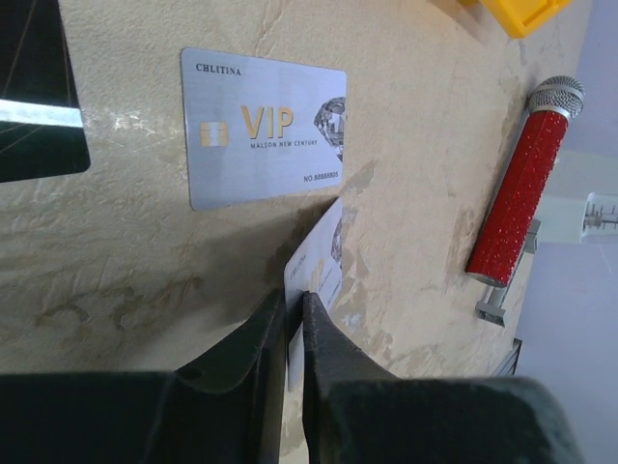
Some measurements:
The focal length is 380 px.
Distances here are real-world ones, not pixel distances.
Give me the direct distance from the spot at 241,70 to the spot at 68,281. ~0.091m.
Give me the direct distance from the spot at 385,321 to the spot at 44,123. ~0.230m.
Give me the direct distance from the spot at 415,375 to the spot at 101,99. ~0.324m.
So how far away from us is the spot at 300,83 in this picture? ~0.159m.
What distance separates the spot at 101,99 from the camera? ~0.105m.
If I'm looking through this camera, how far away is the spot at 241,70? ~0.136m.
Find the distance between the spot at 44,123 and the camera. ~0.096m.
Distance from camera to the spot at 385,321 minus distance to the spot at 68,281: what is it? ~0.160m.
